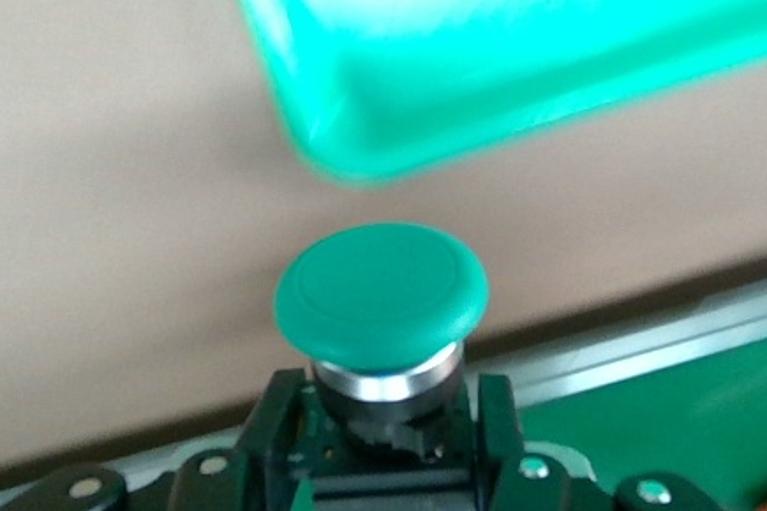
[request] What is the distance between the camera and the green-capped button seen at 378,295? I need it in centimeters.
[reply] 12.9 centimeters
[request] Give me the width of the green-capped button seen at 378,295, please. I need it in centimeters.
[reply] 4.1 centimeters
